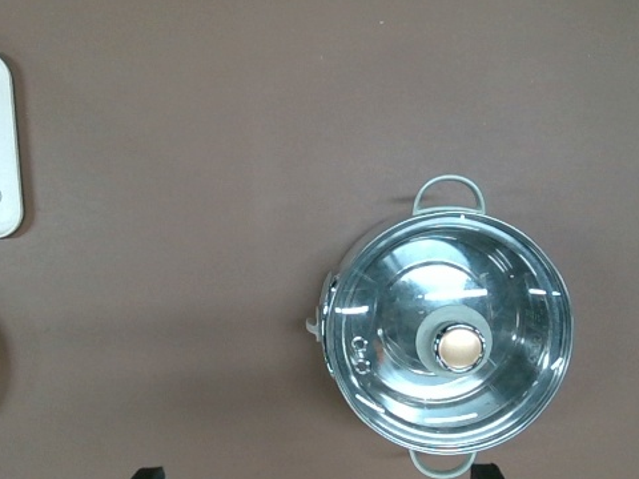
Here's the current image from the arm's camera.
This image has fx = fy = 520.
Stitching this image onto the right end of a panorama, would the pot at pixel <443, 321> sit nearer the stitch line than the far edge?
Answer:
no
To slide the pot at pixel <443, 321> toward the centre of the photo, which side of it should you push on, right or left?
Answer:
right
